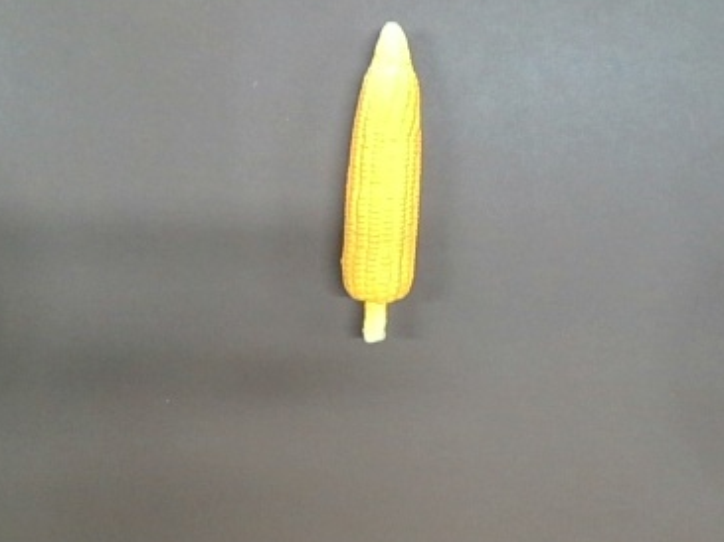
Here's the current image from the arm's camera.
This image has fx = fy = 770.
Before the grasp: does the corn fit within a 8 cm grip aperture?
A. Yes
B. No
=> A
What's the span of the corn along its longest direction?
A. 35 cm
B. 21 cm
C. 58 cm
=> B
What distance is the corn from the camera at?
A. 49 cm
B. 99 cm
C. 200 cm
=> A
